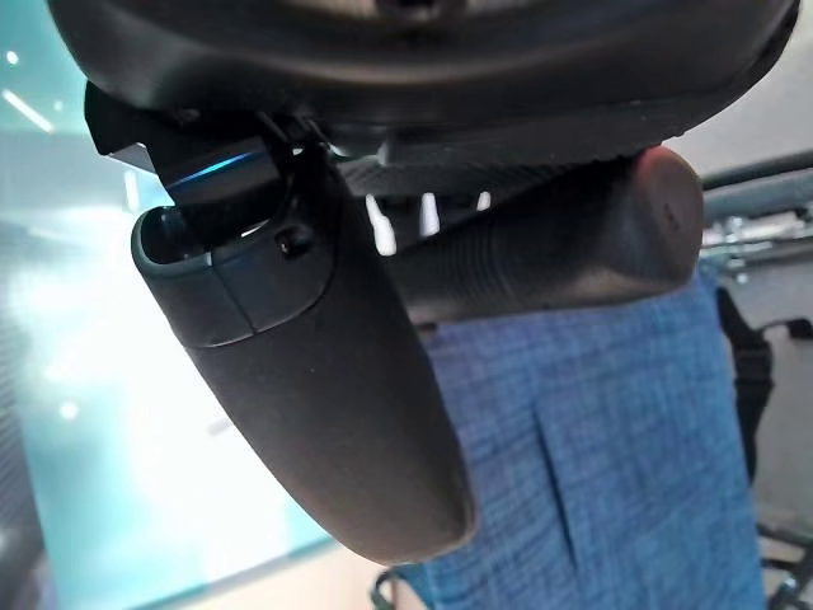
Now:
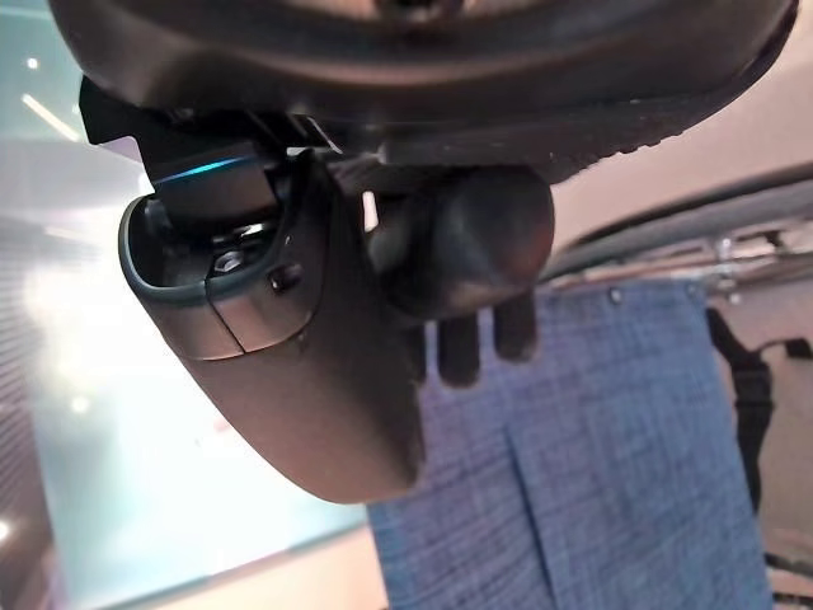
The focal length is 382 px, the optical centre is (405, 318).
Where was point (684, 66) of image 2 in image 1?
on the gripper
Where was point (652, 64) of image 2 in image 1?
on the gripper
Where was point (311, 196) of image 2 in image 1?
on the gripper
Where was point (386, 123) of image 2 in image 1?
on the gripper
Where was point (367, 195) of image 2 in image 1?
hidden
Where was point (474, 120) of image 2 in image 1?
on the gripper
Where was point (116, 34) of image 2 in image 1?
on the gripper
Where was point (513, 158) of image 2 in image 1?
on the gripper
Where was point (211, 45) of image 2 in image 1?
on the gripper
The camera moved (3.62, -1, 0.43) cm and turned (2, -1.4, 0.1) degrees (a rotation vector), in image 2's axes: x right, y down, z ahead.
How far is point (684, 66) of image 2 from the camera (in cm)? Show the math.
Match in image 1: it moves with the camera, so can't triangulate
Depth ≈ 4.4 cm
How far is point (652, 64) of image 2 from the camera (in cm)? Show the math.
Match in image 1: it moves with the camera, so can't triangulate
Depth ≈ 4.3 cm
